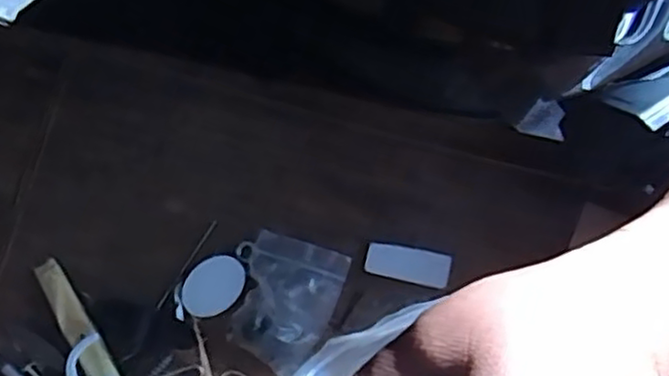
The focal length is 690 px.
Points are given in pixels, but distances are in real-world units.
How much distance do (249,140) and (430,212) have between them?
3.44 inches

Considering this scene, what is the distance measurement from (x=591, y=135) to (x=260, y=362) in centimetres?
16.6

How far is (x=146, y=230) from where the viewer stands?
0.309 m

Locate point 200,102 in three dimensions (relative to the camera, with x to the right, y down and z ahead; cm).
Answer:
(-6.1, -3.9, 31.7)

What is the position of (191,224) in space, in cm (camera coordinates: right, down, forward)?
(-6.4, 1.6, 30.8)

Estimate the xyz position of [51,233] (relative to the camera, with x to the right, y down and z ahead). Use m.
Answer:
(-0.126, 0.020, 0.308)

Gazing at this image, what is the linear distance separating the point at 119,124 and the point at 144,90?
0.019 metres

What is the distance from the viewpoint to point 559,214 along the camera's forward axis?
30.1 centimetres

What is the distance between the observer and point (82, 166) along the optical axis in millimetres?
314

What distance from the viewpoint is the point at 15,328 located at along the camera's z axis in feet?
0.980

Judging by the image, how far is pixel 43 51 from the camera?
12.73 inches

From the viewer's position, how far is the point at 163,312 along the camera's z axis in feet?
0.979

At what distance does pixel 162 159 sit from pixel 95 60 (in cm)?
5.7

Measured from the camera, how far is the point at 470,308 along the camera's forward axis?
0.199 metres

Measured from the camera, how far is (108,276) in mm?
304

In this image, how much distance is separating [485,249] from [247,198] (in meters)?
0.107

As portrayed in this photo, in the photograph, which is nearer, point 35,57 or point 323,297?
point 323,297

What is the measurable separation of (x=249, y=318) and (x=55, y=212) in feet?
0.337

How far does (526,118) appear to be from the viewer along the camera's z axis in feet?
1.497
